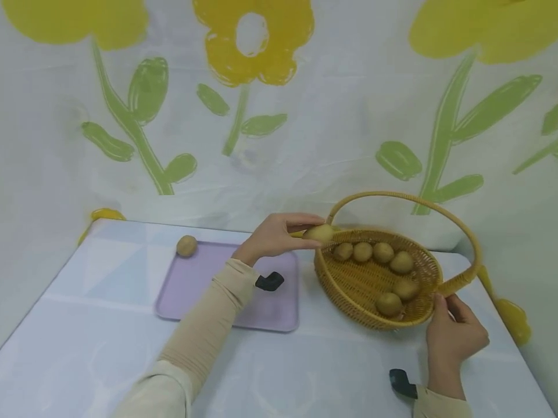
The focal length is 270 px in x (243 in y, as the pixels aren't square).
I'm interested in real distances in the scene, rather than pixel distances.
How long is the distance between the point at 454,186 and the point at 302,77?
41.3cm

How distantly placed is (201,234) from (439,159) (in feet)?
1.859

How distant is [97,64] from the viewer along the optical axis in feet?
1.437

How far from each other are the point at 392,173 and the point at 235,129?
13.60 inches

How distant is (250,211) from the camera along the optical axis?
2.285 ft

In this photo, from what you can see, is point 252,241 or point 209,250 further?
point 209,250

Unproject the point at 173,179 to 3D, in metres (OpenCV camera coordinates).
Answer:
(-0.252, -0.077, 0.625)

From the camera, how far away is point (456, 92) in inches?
19.32

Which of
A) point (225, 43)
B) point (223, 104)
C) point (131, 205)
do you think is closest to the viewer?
point (225, 43)

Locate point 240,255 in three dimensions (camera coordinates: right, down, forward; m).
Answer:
(-0.067, 0.091, 0.471)

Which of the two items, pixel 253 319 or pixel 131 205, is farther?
pixel 131 205

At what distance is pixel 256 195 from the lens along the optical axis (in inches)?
25.83

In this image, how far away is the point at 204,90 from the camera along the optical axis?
48.2 centimetres

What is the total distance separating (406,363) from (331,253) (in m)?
0.275

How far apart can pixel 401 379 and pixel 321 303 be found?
0.633 ft

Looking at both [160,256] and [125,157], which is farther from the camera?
[160,256]

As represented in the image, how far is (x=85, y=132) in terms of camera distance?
1.725 feet

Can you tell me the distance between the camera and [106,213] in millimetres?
700

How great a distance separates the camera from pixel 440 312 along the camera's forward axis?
50.2 centimetres

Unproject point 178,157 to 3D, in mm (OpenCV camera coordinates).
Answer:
(-224, -127, 586)

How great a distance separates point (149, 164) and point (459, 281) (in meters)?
0.662

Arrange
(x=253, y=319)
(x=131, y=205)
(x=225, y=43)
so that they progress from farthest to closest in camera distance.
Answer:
1. (x=131, y=205)
2. (x=253, y=319)
3. (x=225, y=43)

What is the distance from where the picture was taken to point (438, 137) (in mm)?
545
